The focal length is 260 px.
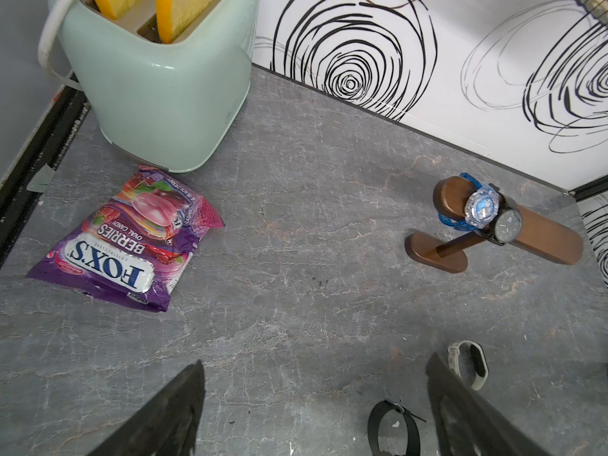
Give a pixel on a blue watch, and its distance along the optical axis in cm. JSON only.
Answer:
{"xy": [483, 205], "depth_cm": 29.2}

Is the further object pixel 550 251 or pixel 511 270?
pixel 511 270

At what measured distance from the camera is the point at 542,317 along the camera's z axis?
0.493m

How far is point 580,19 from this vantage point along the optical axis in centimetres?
39.2

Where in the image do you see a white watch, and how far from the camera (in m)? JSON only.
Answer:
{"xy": [469, 362], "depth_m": 0.403}

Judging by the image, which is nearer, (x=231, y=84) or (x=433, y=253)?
(x=231, y=84)

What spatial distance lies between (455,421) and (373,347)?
0.312 meters

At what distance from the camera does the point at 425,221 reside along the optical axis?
0.481 meters

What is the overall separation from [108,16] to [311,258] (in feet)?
1.048

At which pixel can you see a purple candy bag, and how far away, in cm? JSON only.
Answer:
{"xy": [128, 244], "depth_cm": 27.3}

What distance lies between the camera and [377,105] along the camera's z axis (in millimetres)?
563

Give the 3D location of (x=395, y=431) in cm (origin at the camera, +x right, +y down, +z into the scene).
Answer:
(12.1, 25.2, 33.0)

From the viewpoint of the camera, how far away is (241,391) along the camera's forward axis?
295mm

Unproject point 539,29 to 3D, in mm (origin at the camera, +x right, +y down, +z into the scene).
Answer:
(392, -309, 410)

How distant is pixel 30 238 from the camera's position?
0.284 m

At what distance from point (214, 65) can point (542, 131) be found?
2.367 feet

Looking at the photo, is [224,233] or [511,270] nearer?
[224,233]

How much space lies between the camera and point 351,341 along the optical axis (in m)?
0.355

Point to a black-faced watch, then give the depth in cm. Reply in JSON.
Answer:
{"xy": [509, 225], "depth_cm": 30.9}

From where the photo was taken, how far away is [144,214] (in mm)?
286

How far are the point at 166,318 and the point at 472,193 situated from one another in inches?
15.31
